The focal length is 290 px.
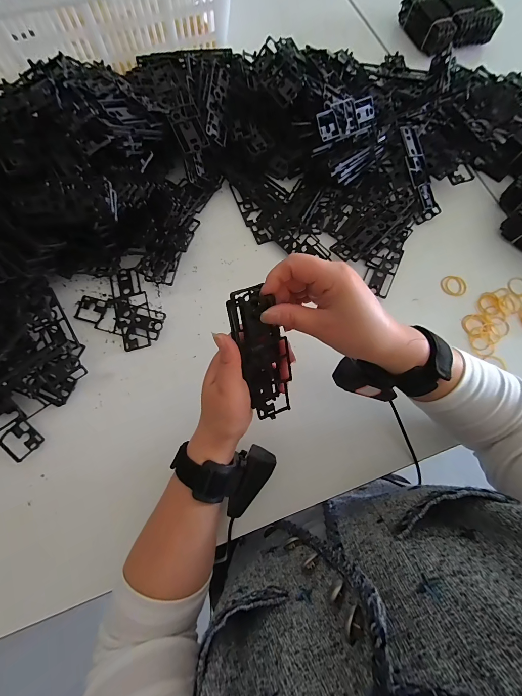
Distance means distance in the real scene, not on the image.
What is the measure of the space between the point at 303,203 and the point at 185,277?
20.6 centimetres

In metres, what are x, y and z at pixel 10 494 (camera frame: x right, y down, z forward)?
(-0.283, 0.166, 0.329)

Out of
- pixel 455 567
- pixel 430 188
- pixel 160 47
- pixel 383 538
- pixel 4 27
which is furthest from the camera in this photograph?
pixel 160 47

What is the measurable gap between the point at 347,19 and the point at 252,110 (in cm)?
41.8

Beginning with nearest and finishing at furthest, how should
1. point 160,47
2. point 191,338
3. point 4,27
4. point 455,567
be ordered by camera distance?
point 455,567, point 191,338, point 4,27, point 160,47

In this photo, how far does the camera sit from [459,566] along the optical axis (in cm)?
19.5

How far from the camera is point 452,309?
407 mm

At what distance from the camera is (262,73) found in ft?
1.455

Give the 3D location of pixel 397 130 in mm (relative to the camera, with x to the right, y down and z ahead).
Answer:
(200, -318, 425)

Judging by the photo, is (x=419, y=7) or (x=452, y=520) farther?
(x=419, y=7)

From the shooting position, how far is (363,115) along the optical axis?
451 millimetres

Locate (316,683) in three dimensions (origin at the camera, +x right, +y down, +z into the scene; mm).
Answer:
(32, 194, 168)

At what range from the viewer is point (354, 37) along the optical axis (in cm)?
58.9

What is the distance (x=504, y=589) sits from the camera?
171mm

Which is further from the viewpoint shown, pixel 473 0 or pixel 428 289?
pixel 473 0

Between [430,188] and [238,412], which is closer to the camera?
[238,412]

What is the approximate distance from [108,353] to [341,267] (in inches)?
12.35

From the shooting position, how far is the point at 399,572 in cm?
21.0

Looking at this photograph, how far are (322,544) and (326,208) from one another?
434 millimetres

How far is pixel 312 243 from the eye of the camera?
16.00 inches

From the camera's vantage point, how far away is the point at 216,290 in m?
0.410

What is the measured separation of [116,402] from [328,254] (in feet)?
1.119

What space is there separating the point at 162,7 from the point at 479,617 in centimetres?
92.8
